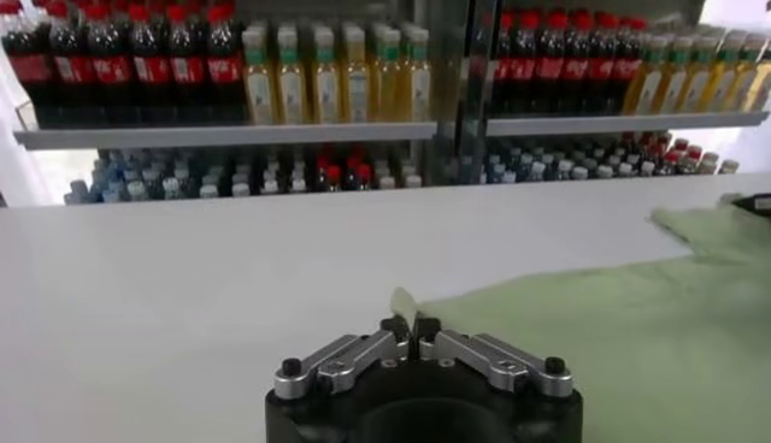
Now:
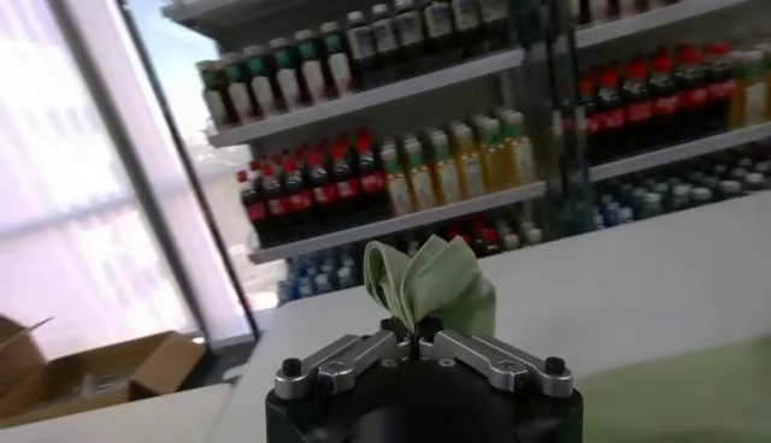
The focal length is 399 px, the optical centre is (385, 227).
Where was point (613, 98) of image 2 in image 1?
[529, 45]
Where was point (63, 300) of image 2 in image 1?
out of view
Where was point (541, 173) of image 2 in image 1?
[435, 113]
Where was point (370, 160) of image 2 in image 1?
[225, 40]
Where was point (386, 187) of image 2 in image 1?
[242, 81]
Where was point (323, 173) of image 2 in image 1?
[151, 40]
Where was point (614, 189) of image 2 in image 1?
[504, 151]
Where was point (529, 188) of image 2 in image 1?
[419, 127]
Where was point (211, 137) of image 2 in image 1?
out of view
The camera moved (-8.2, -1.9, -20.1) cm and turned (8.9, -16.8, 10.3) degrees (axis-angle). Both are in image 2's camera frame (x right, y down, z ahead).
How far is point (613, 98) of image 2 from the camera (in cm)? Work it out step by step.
In image 1: (529, 45)
Lens distortion: small
Without the rotation = (529, 45) rotated by (-8.9, 16.8, -10.3) degrees = (630, 60)
Parallax in y = 60 - 98 = -38 px
Pixels from centre = 60 - 227 = -167 px
Depth = (focal length × move down - pixels from centre × move ahead) / parallax = (399 × (-1.9) - (-167) × (-20.1)) / (-38) = (-758.1 - 3356.7) / (-38) = -4114.8 / (-38) = 108.3 cm
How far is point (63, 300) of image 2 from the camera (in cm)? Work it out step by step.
In image 1: out of view, so can't triangulate
Depth by eye ≈ 197.1 cm
